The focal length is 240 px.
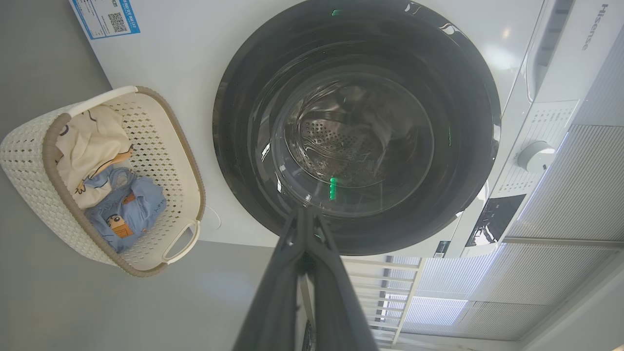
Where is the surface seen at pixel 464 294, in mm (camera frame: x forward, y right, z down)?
(1911, 1250, 1014)

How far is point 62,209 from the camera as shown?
282 mm

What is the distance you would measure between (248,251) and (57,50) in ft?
3.125

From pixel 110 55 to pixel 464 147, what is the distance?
0.600 meters

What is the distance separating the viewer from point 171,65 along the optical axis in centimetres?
38.7

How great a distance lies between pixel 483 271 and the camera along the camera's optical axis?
1725 millimetres

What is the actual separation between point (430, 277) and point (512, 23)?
1.973 m

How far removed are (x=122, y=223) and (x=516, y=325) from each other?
3.061 m

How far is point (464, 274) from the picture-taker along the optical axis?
177.6 cm

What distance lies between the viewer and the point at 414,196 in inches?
17.95

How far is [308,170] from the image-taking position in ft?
1.716

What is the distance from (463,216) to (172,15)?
0.631 metres

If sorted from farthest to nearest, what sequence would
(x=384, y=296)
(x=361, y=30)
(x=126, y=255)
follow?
(x=384, y=296) → (x=126, y=255) → (x=361, y=30)

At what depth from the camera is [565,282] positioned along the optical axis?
1.656m

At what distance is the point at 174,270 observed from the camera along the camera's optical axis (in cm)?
62.5

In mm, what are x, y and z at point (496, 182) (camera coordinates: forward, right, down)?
(440, 345, 23)

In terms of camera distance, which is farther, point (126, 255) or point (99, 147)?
point (126, 255)

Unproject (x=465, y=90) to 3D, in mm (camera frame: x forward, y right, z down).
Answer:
(327, 214, -111)

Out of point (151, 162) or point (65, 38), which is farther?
point (151, 162)

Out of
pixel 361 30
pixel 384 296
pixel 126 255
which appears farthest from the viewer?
pixel 384 296

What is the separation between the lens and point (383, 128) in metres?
0.436

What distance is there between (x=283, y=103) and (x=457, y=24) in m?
0.269

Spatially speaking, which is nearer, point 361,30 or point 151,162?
point 361,30
